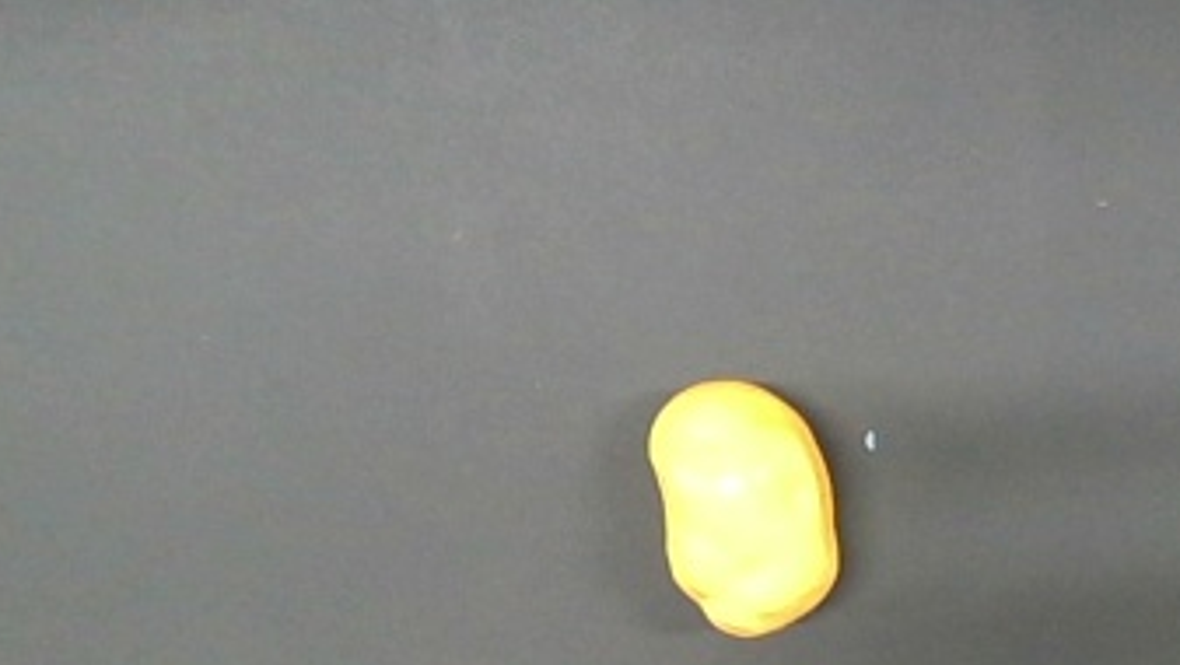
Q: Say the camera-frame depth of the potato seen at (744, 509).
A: 47.2 cm
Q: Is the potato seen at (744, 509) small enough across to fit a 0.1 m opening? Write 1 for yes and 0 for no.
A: 1
